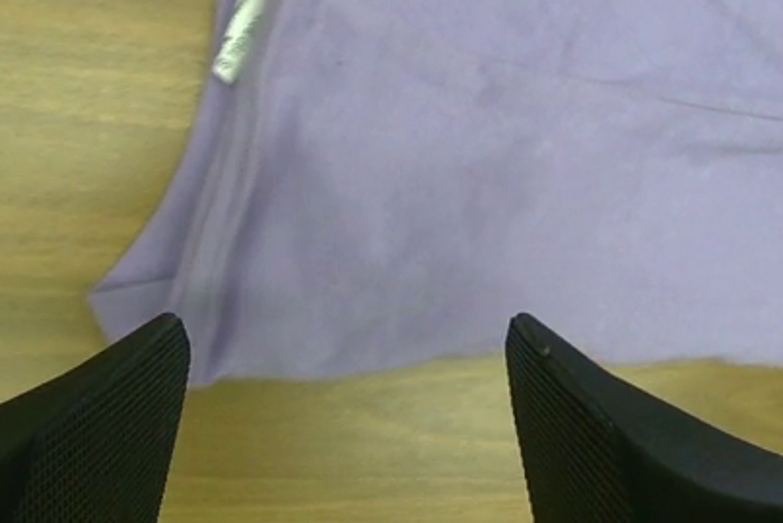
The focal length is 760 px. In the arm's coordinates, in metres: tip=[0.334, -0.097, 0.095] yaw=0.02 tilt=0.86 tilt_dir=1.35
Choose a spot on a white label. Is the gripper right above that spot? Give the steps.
White label: at (249, 4)
Spot straight below the gripper: (290, 281)
Error right in the image ≈ -0.010 m
Error up in the image ≈ 0.077 m
Image right, in the arm's axes = (cos(yaw), sin(yaw)) = (cos(0.02), sin(0.02)) = (1.000, 0.020)
Image up, in the arm's axes = (-sin(yaw), cos(yaw)) = (-0.020, 1.000)
Move = error right × image right + error up × image up = -0.010 × (1.000, 0.020) + 0.077 × (-0.020, 1.000) = (-0.012, 0.077) m
New position = tip + move = (0.334, -0.097) + (-0.012, 0.077) = (0.322, -0.020) m
Distance to move = √((-0.012)² + 0.077²) = 0.078 m
Lined up (within 0.02 m)? 0.078 ≥ 0.02, so no
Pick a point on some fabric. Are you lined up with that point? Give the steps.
Fabric: at (665, 115)
Spot straight below the gripper: (290, 281)
Error right in the image ≈ 0.124 m
Error up in the image ≈ 0.049 m
Image right, in the arm's axes = (cos(yaw), sin(yaw)) = (cos(0.02), sin(0.02)) = (1.000, 0.020)
Image up, in the arm's axes = (-sin(yaw), cos(yaw)) = (-0.020, 1.000)
Move = error right × image right + error up × image up = 0.124 × (1.000, 0.020) + 0.049 × (-0.020, 1.000) = (0.123, 0.051) m
New position = tip + move = (0.334, -0.097) + (0.123, 0.051) = (0.457, -0.046) m
Distance to move = √(0.123² + 0.051²) = 0.133 m
Lined up (within 0.02 m)? 0.133 ≥ 0.02, so no
